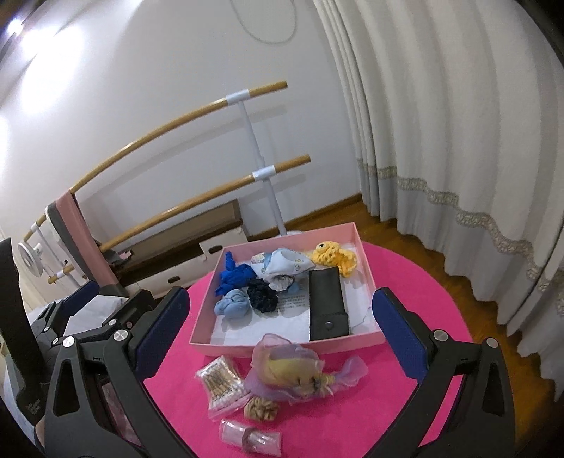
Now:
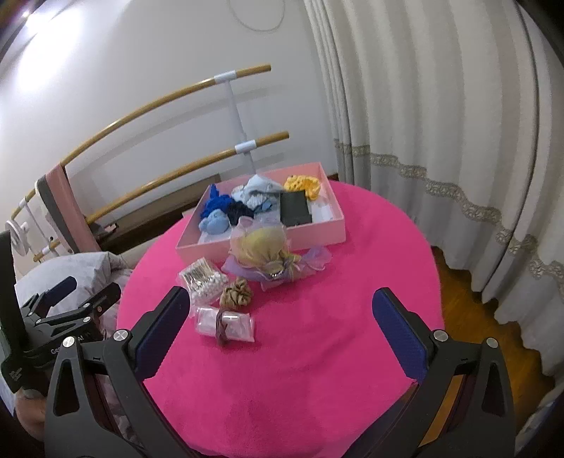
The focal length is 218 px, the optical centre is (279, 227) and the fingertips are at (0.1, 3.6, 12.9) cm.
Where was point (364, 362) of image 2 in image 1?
out of view
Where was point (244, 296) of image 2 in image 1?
[270, 411]
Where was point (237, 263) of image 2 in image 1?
[262, 381]
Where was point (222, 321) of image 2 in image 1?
[249, 441]
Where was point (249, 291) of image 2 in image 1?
[275, 406]
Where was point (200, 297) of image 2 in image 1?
[223, 406]
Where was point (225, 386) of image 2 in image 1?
out of view
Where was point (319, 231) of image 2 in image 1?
[355, 342]
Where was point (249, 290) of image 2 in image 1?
[275, 405]
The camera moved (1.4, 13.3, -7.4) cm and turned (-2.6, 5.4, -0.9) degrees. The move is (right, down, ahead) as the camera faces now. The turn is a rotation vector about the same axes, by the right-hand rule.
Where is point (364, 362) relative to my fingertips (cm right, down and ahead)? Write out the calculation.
Match in image 1: out of view, so can't triangulate
Estimated depth ≈ 19.2 cm
Right of the camera ≈ 9.2 cm
Down from the camera ≈ 14.8 cm
From the fingertips = (right, down, depth) - fingertips = (9.2, 14.8, 19.2) - (0.1, 3.6, 12.9) = (9.1, 11.2, 6.3) cm
Would the fingertips close on that exact spot? no
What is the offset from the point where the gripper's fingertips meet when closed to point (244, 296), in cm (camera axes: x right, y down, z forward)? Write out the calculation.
Match in image 1: (270, 411)
Lens distortion: too large to triangulate
Estimated depth ≈ 29.0 cm
Right of the camera ≈ -4.9 cm
Down from the camera ≈ 9.5 cm
From the fingertips = (right, down, depth) - fingertips = (-4.9, 9.5, 29.0) - (0.1, 3.6, 12.9) = (-5.0, 5.9, 16.1) cm
Would the fingertips close on that exact spot? no
